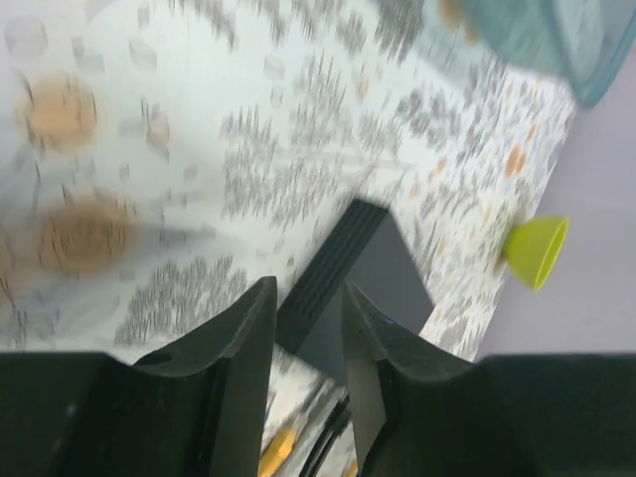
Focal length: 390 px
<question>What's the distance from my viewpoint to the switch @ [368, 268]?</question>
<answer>227 millimetres</answer>
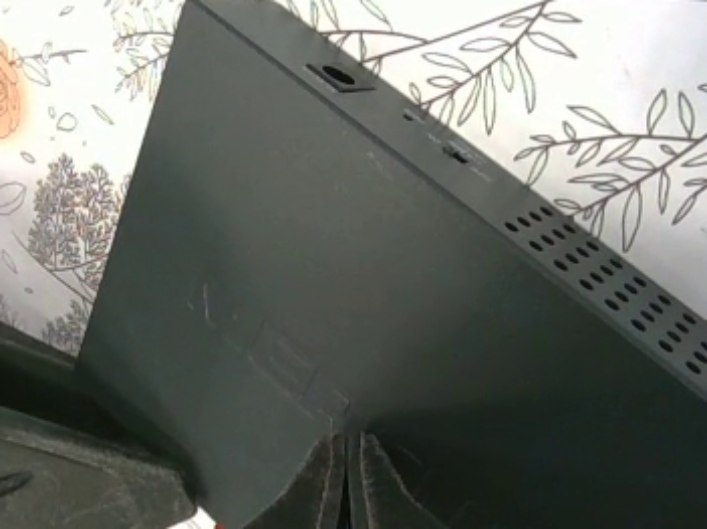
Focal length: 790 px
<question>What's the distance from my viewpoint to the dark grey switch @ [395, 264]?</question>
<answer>135 millimetres</answer>
